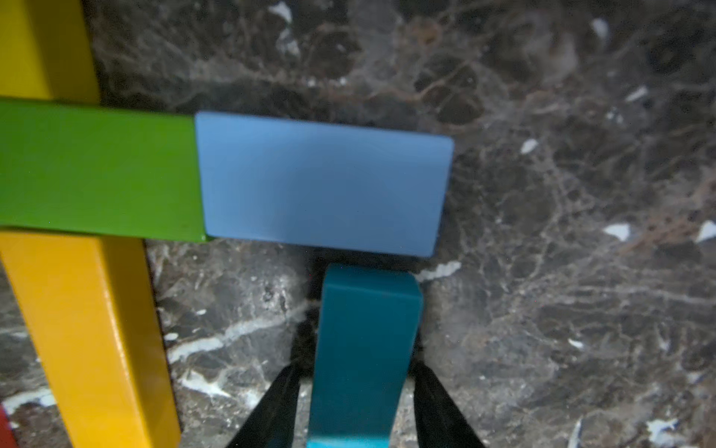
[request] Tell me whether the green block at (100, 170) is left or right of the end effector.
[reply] left
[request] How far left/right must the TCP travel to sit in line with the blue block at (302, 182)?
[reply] left: 1.3cm
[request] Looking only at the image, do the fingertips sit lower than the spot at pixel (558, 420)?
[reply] no
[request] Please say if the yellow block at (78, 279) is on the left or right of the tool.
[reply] left
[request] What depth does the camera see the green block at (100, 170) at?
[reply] 6.1cm
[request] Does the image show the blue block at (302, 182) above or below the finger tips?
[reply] above
